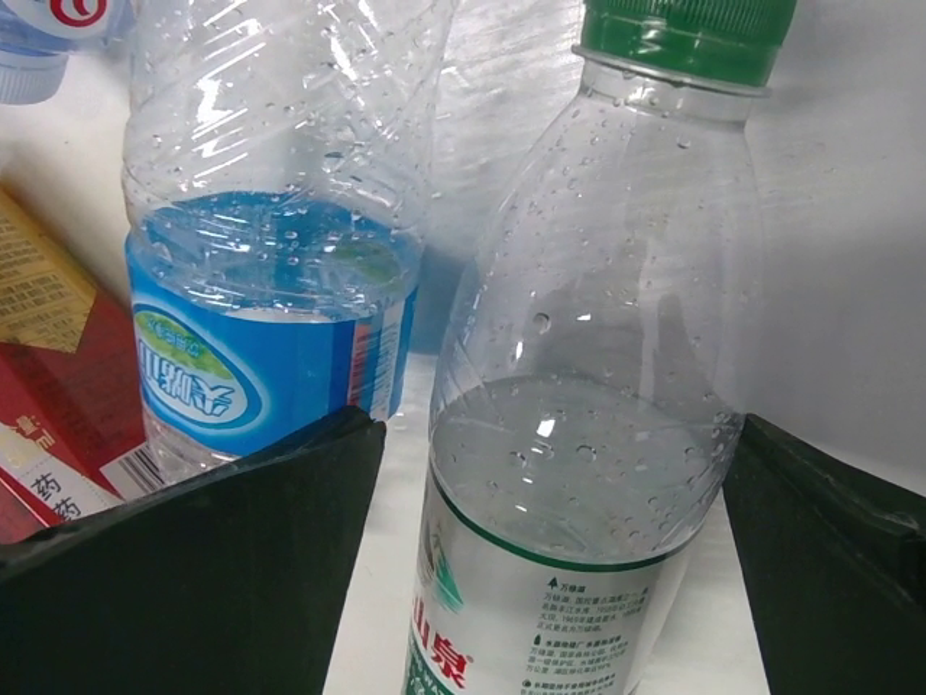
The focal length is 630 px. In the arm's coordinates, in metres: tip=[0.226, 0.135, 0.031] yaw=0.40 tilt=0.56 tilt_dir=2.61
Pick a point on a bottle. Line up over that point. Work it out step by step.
Bottle: at (585, 411)
Spot straight below the gripper: (546, 421)
Gap right in the picture ≈ 0.016 m
Gap up in the picture ≈ 0.016 m
Picture right, in the arm's axes = (cos(yaw), sin(yaw)) = (cos(0.40), sin(0.40)) = (0.921, 0.389)
Picture up, in the arm's axes = (-sin(yaw), cos(yaw)) = (-0.389, 0.921)
Move = gap right × picture right + gap up × picture up = 0.016 × (0.921, 0.389) + 0.016 × (-0.389, 0.921) = (0.009, 0.021) m
Goal = tip + move = (0.226, 0.135) + (0.009, 0.021) = (0.235, 0.156) m
Distance to move = √(0.009² + 0.021²) = 0.023 m
Lined up already (within 0.02 m)? 0.023 ≥ 0.02, so no
